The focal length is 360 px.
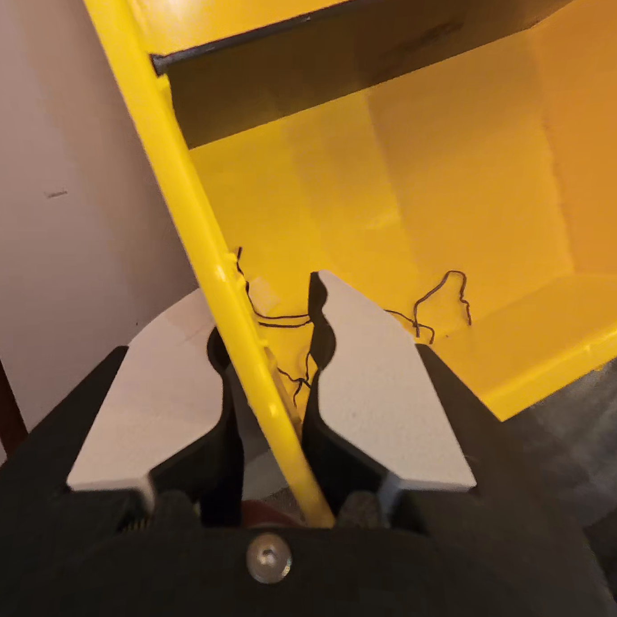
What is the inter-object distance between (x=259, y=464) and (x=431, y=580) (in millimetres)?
146

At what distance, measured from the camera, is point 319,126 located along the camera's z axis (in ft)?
0.52

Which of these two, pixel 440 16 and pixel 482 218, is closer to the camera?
pixel 440 16

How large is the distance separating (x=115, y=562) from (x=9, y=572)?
1.7 cm

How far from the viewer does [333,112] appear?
0.16 m

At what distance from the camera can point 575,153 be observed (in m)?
0.20

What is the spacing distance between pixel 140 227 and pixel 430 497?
0.486 ft

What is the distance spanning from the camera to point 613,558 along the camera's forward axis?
0.902 feet

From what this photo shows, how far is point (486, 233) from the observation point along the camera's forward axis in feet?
0.66

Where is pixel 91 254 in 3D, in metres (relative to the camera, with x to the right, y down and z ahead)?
(-0.095, -0.023, 0.146)

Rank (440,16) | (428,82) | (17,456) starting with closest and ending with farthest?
(17,456) → (440,16) → (428,82)

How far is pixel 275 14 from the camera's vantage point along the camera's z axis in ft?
0.48

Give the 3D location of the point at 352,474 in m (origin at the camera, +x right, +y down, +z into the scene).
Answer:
(0.007, 0.031, 0.068)

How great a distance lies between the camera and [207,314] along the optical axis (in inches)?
3.97

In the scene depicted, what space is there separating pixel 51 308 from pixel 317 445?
13.3 centimetres

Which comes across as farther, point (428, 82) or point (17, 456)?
point (428, 82)

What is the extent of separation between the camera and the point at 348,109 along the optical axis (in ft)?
0.53

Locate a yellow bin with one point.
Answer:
(446, 203)
